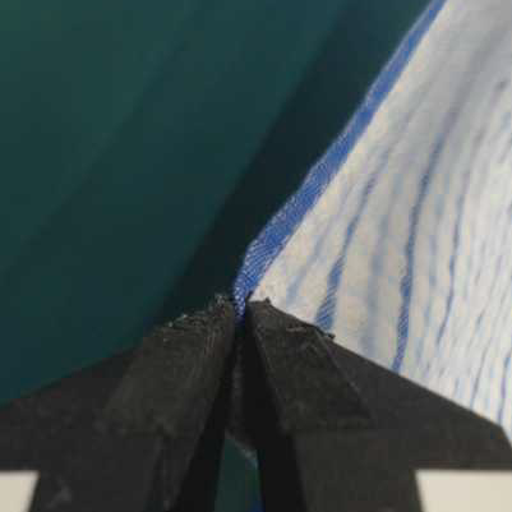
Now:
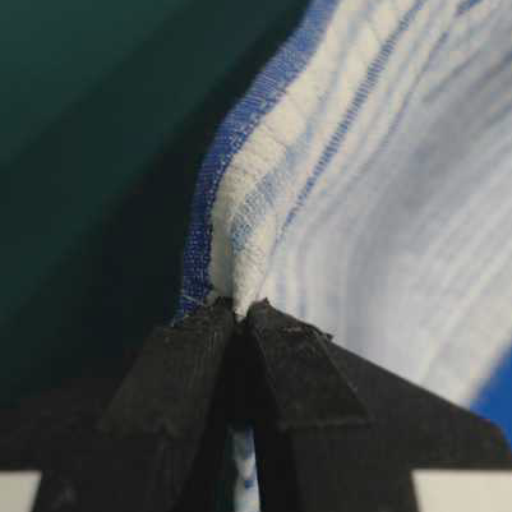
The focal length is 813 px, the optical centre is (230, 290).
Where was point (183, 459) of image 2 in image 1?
on the gripper
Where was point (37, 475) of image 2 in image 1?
on the gripper
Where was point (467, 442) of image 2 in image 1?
on the gripper
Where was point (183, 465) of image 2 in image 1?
on the gripper
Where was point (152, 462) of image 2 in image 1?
on the gripper
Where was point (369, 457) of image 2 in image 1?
on the gripper
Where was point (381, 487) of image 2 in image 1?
on the gripper
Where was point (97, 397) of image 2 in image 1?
on the gripper
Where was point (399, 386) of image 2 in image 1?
on the gripper
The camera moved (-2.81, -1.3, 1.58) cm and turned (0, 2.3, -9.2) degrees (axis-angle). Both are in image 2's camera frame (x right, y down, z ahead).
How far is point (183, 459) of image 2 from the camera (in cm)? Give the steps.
Same point in image 1: it moves with the camera, so can't triangulate
Estimated depth ~ 9.9 cm
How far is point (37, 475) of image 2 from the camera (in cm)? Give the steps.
Same point in image 1: it moves with the camera, so can't triangulate
Estimated depth ~ 8.7 cm
